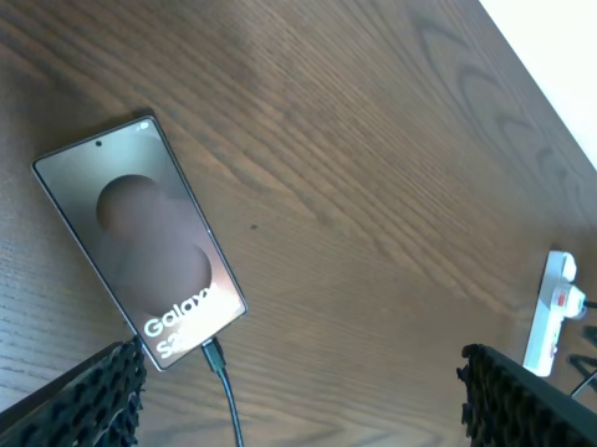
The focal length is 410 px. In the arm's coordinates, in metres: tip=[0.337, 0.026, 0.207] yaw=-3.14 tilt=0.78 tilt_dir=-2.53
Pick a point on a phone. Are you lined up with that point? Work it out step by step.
Phone: at (137, 236)
Where the gripper would land if it went straight down: (108, 264)
Offset right in the image: about 0.017 m
Offset up in the image: about 0.017 m
Image right, in the arm's axes = (cos(yaw), sin(yaw)) = (cos(-3.14), sin(-3.14)) = (-1.000, -0.002)
Image up, in the arm's axes = (-sin(yaw), cos(yaw)) = (0.002, -1.000)
Move = offset right * image right + offset up * image up = 0.017 * (-1.000, -0.002) + 0.017 * (0.002, -1.000) = (-0.017, -0.017) m
New position = tip + move = (0.337, 0.026) + (-0.017, -0.017) = (0.320, 0.009) m
Length of the move = sqrt((-0.017)^2 + (-0.017)^2) = 0.024 m
Lined up (within 0.02 m)? 0.024 >= 0.02, so no
